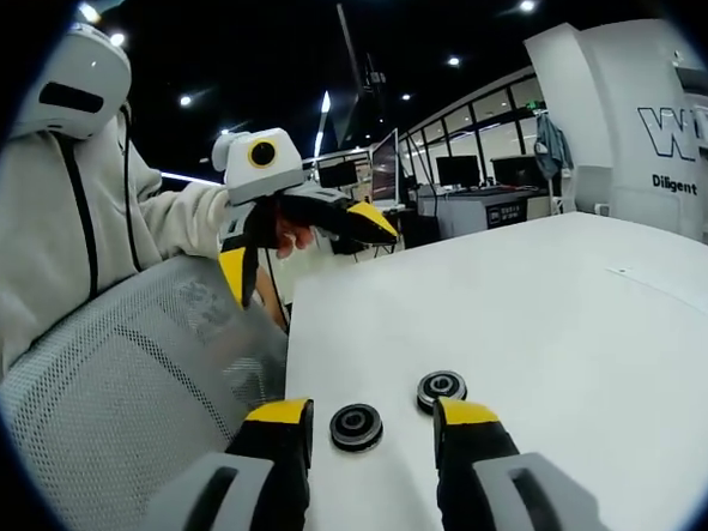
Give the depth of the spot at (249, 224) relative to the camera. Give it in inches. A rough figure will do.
8 inches from the camera.
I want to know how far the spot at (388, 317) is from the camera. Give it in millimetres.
363 millimetres, roughly.
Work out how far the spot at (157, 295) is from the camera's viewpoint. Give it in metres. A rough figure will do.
Roughly 0.21 metres.
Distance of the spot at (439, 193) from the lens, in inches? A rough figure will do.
Approximately 106 inches.
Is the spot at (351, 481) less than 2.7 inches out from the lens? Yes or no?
No.
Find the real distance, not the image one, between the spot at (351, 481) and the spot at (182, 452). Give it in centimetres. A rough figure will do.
I get 13 centimetres.
